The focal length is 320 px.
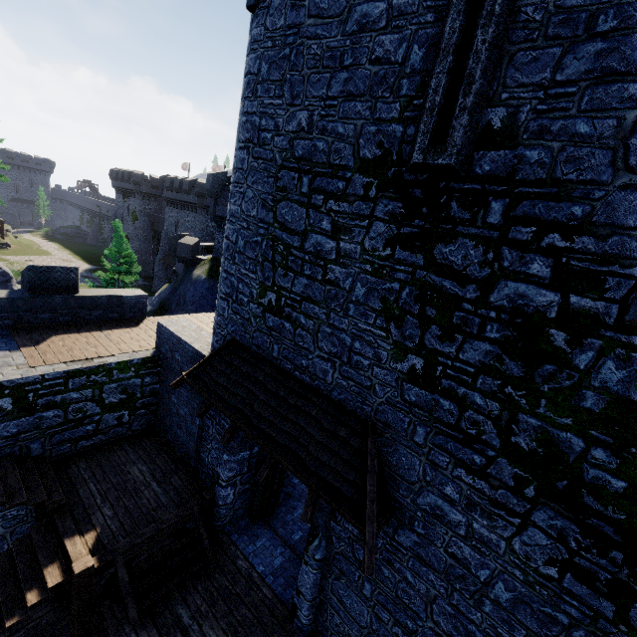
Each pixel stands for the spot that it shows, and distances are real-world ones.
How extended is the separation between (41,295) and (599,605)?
589 inches

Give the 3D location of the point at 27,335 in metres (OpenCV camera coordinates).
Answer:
(-9.10, 0.54, 9.96)

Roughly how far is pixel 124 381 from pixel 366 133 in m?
9.67

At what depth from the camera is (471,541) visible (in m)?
4.82

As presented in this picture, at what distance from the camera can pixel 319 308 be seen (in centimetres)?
630

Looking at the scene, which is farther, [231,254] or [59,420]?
[59,420]

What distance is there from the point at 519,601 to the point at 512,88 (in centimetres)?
691

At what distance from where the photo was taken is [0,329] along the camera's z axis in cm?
996

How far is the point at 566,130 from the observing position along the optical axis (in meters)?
3.73

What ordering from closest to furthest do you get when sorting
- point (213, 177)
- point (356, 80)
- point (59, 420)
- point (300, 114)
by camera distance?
point (356, 80) → point (300, 114) → point (59, 420) → point (213, 177)

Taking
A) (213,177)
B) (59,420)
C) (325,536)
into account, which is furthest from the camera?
(213,177)

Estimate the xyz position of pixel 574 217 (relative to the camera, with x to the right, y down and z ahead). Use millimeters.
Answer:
(3018, -1189, 3750)

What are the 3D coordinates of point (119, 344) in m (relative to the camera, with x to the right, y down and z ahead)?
(-6.58, 0.87, 10.55)

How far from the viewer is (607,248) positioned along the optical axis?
359 cm

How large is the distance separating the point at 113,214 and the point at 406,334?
70484mm

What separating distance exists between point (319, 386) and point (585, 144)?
5338 millimetres

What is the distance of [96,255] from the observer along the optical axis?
212ft

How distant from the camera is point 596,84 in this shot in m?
3.54

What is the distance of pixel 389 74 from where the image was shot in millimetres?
5020

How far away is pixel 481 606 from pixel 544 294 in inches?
186

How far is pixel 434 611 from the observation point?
5289 mm

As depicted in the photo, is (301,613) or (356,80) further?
(301,613)

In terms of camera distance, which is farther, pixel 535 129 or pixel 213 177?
pixel 213 177
